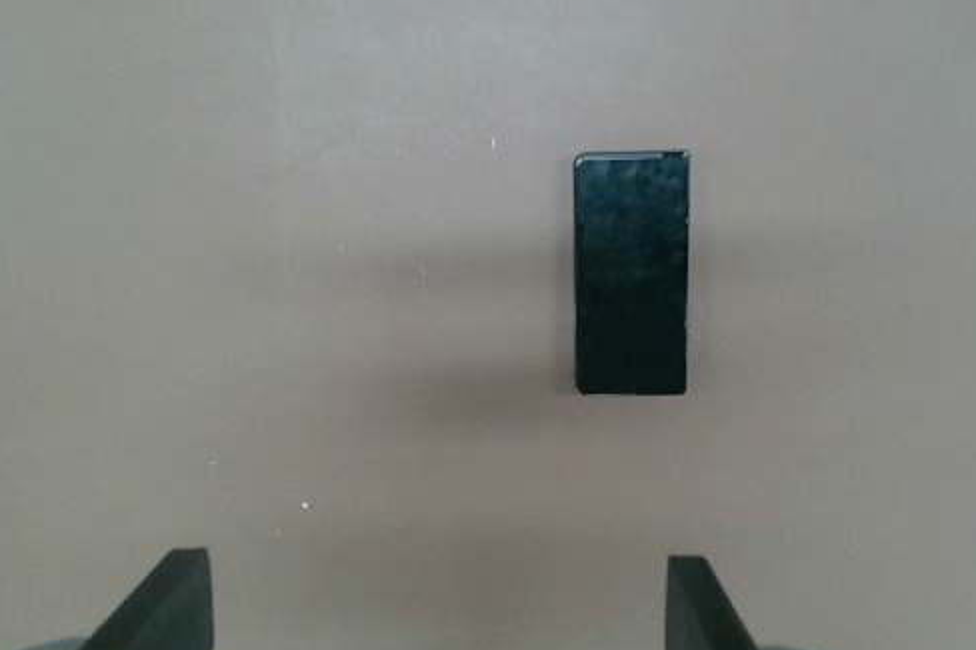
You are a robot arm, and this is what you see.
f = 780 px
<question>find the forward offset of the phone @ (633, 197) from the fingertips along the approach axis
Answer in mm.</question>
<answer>328 millimetres</answer>
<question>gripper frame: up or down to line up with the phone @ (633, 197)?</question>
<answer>up</answer>
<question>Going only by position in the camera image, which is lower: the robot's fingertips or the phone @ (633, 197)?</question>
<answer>the robot's fingertips</answer>
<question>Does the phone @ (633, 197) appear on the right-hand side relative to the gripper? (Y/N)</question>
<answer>Y</answer>
